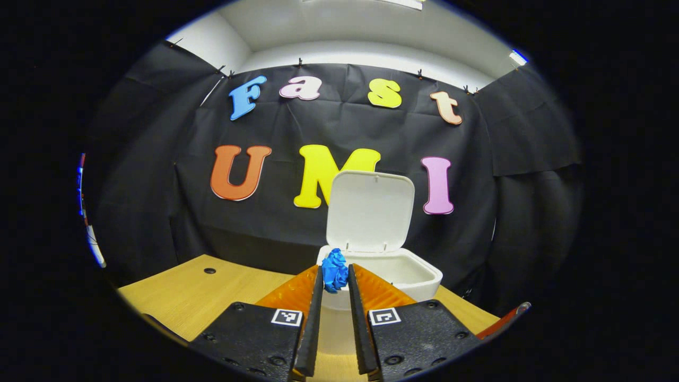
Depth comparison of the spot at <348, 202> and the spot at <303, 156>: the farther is the spot at <303, 156>.
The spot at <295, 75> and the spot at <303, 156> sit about 57.1 cm from each other.
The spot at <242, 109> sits 64.1 cm from the camera.
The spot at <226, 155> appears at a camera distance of 61.5 cm.
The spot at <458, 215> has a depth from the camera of 66.4 cm.
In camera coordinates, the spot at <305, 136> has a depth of 66.8 cm.
